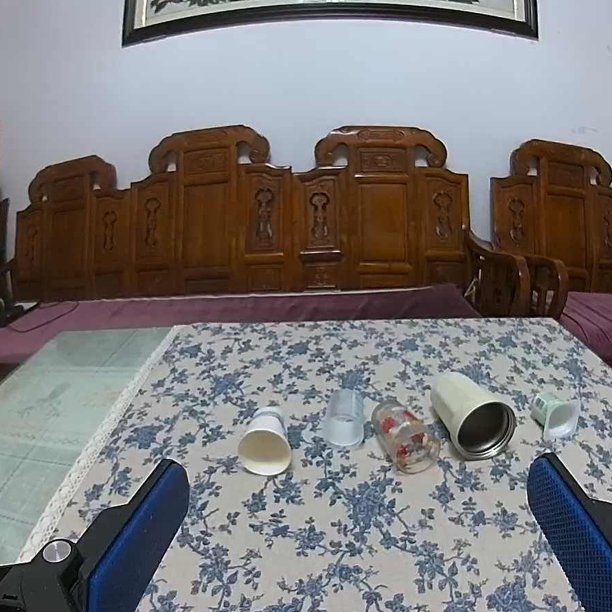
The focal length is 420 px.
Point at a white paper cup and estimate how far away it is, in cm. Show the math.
Location: (262, 449)
Opposite edges: (256, 411), (268, 475)
Size in the image = sqrt((268 - 256)^2 + (475 - 411)^2) = 65 px
Actual size ≈ 8.8 cm
Distance = focal length * actual size / size in the image = 420 * 8.8 / 65 = 56.9 cm
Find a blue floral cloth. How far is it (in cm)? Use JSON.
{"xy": [334, 579], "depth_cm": 38.0}
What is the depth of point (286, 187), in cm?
156.9
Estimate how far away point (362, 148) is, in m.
1.55
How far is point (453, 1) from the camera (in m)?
1.31
